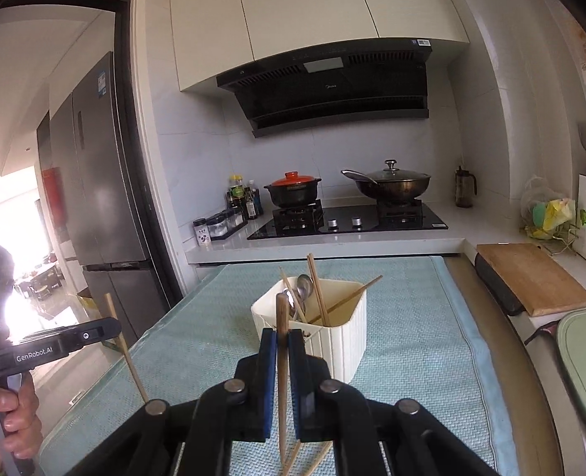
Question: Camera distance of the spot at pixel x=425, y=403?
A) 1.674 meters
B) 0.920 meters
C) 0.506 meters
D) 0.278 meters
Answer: D

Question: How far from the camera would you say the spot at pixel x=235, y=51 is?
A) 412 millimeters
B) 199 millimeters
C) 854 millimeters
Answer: C

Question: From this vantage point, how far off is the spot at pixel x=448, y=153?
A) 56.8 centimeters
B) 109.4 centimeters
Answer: B

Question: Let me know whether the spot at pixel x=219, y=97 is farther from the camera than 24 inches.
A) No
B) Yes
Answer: B

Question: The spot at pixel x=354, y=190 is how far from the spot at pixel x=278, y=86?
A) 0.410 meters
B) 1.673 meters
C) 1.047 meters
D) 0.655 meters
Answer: D

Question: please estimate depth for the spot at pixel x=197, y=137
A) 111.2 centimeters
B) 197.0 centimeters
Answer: A

